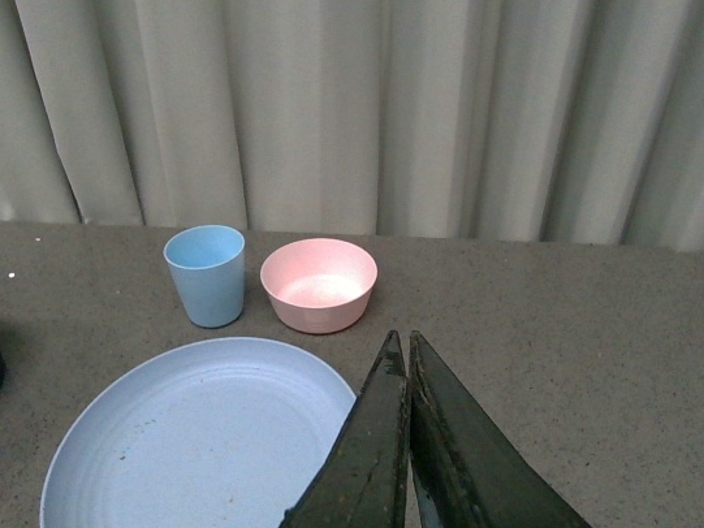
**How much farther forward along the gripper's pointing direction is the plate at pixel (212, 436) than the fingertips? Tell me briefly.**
The plate at pixel (212, 436): 193 millimeters.

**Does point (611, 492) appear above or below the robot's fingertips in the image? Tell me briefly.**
In the image, point (611, 492) is below the robot's fingertips.

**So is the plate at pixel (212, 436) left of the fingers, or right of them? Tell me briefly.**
Left, I think.

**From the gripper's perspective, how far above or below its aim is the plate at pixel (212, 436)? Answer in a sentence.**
That's 276 millimeters down, gripper frame.

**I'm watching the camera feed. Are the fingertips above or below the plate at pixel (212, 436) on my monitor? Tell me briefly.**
In the picture, the fingertips are above the plate at pixel (212, 436).

